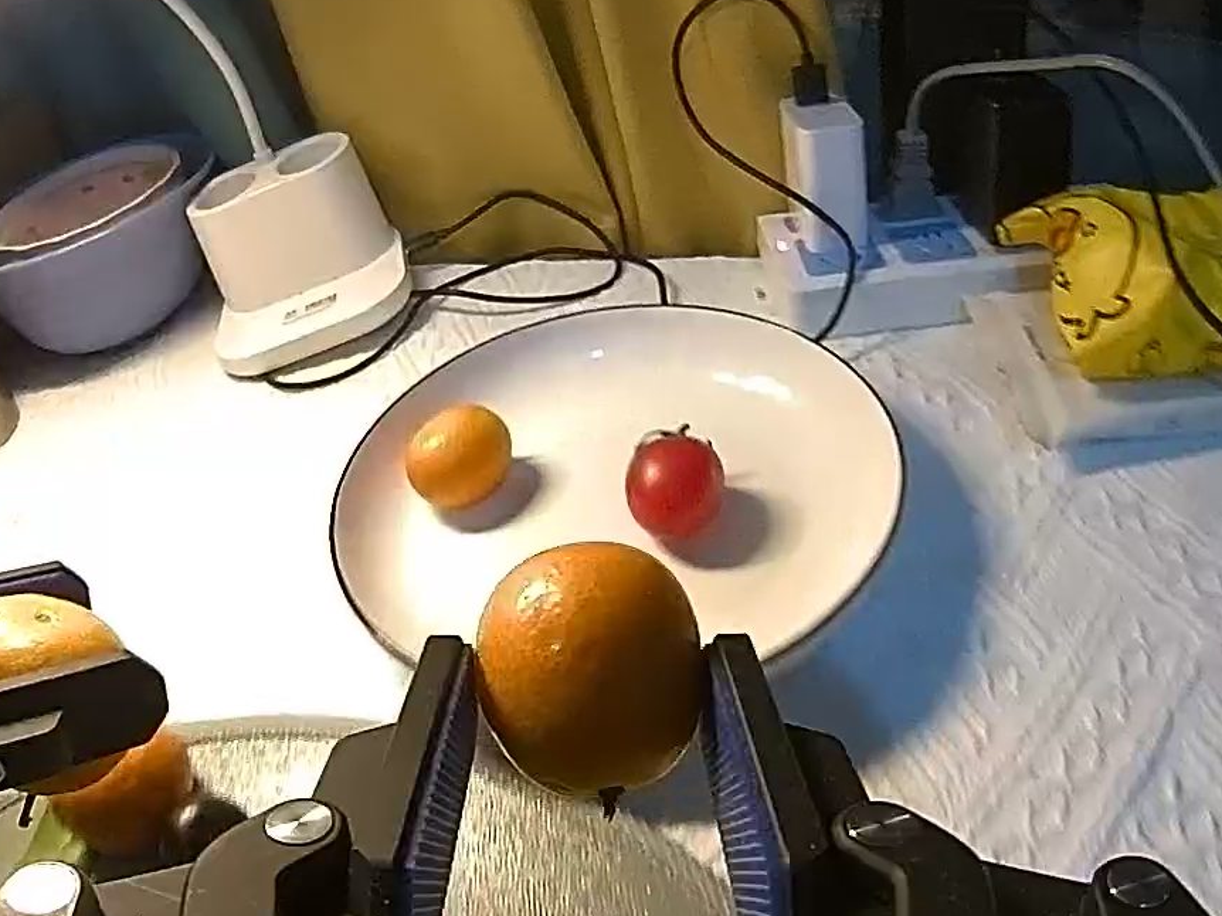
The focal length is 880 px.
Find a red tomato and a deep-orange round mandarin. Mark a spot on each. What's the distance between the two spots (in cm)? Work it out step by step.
Red tomato: pixel (676, 482), depth ≈ 25.8 cm
Deep-orange round mandarin: pixel (591, 660), depth ≈ 11.0 cm
Gap across the image ≈ 2.9 cm
Depth gap = 25.8 - 11.0 = 14.8 cm
Straight-line distance = √(gap across the image² + depth gap²) = √(2.9² + 14.8²) = 15.1 cm
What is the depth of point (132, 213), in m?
0.380
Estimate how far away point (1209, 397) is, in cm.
25.1
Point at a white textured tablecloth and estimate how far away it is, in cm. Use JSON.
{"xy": [1095, 638], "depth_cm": 21.6}
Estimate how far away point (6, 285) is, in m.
0.363
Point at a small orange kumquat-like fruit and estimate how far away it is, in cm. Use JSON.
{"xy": [460, 457], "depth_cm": 28.1}
